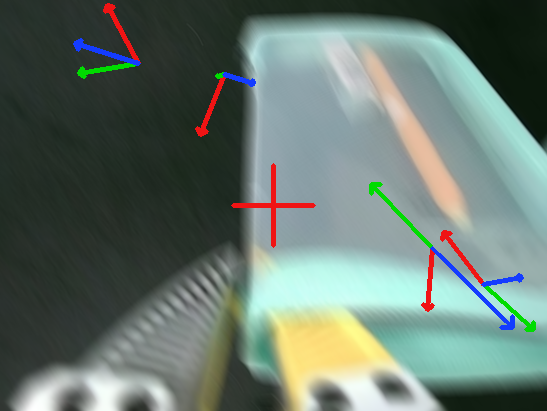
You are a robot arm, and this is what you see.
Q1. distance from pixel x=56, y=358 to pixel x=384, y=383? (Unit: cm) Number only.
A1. 28.7

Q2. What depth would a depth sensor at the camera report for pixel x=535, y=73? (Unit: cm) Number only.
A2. 24.7

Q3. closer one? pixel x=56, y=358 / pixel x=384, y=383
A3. pixel x=384, y=383

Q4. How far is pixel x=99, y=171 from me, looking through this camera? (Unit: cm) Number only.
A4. 26.9

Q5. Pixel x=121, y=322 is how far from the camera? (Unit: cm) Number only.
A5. 28.1

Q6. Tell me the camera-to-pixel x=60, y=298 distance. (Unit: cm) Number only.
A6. 28.1

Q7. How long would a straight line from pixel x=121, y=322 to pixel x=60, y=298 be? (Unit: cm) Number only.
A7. 4.7

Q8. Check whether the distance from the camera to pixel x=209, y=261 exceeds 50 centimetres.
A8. nope

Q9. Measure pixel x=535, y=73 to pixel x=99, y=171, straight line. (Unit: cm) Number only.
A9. 29.3

